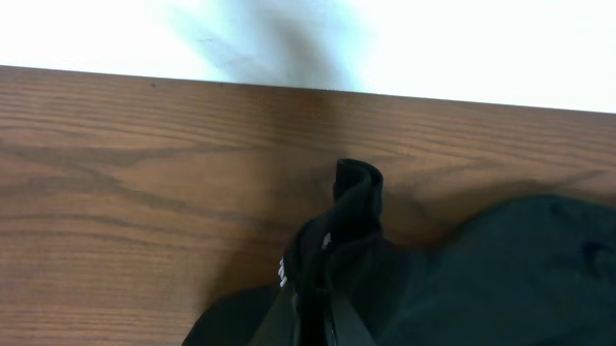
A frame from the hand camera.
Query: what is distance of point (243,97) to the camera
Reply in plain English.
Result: From where the picture was taken, point (243,97) is about 33.4 cm away.
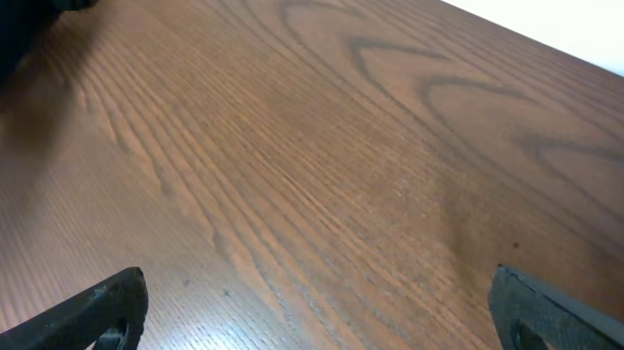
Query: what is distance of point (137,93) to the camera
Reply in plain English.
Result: From where the picture was taken, point (137,93) is about 40.4 cm away.
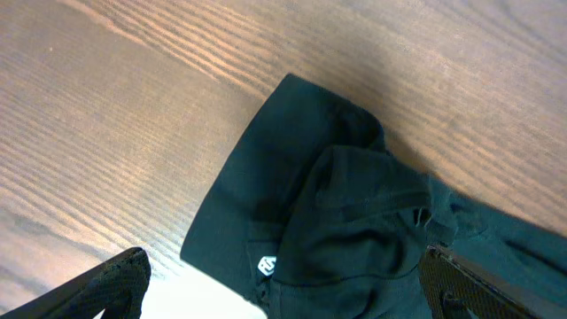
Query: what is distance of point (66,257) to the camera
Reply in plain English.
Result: From where the picture was taken, point (66,257) is about 24.5 cm away.
